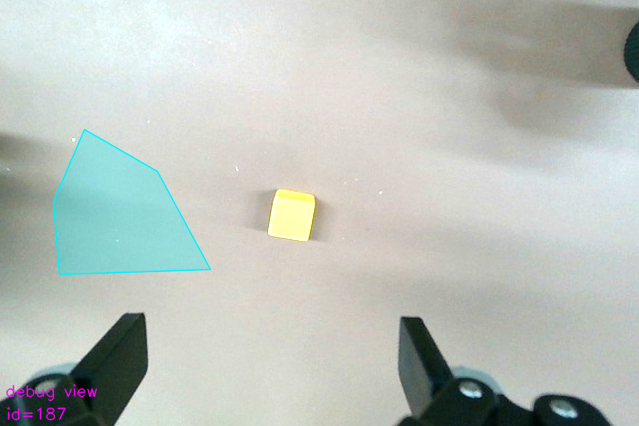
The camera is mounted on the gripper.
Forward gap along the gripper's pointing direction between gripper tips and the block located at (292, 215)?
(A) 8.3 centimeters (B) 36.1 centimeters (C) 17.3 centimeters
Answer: (B)
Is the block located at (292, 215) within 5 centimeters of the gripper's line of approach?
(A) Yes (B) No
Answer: (A)
